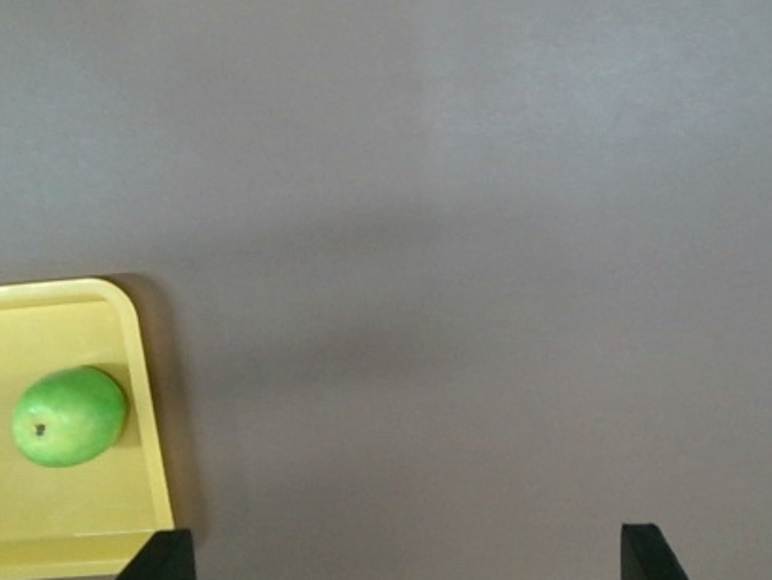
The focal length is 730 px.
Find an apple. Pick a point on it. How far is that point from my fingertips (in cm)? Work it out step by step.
Where the fingertips would meet: pixel (409, 539), depth ≈ 16.4 cm
Apple: pixel (68, 418), depth ≈ 56.7 cm
Forward = object depth - fingertip depth = 56.7 - 16.4 = 40.3 cm
Right of the fingertips ≈ -29.6 cm
Down from the fingertips ≈ 5.2 cm
Distance = √(forward² + right² + down²) = √(40.3² + (-29.6)² + 5.2²) = 50.3 cm
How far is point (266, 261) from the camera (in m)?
0.607
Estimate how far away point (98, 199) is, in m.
0.603
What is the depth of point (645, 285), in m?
0.594
